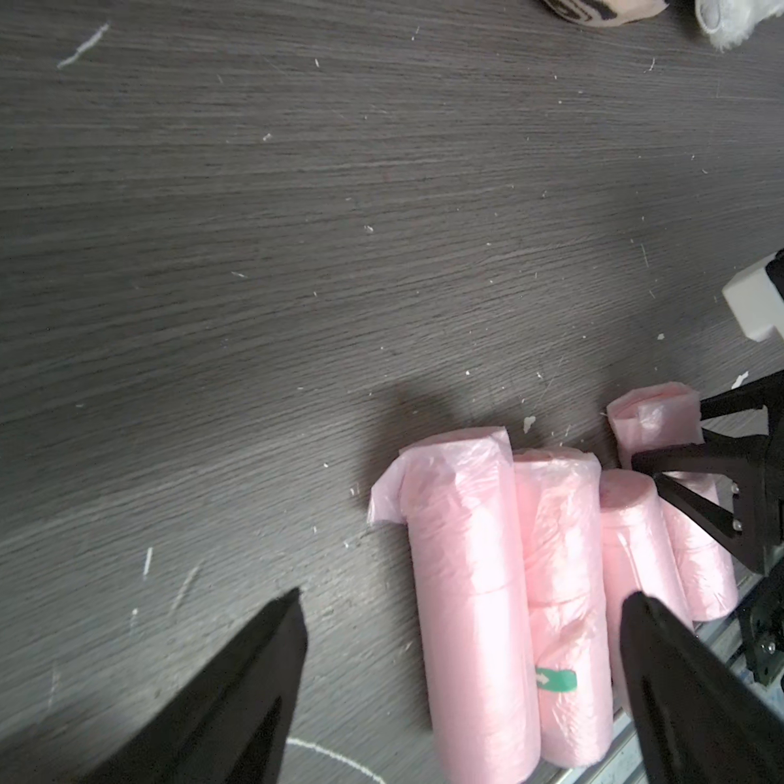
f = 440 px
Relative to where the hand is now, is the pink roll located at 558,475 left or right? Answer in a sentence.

Aligning the TCP with the pink roll located at 558,475 requires a shift to the right.

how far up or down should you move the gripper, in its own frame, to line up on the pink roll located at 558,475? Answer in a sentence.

In the end effector's frame, the vertical correction needed to align with the pink roll located at 558,475 is 0.044 m down.

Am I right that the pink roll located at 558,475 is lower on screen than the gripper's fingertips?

No.

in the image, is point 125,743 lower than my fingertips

Yes.

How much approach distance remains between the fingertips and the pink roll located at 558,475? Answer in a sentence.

In the pointing direction, the distance still to close between the jaws and the pink roll located at 558,475 is 0.103 m.

